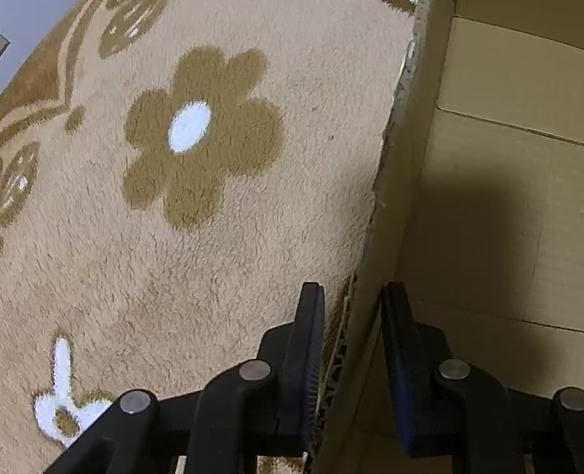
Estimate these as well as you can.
(1) For this photo, is the patterned tan rug at (165, 223) or the surface at (470, 374) closer to the camera?
Solution: The surface at (470, 374).
(2) Which is more close to camera, the surface at (271, 430) or the surface at (388, 91)?
Solution: The surface at (271, 430).
(3) Depth reading at the surface at (535, 259) (cm)?
Solution: About 16.1 centimeters.
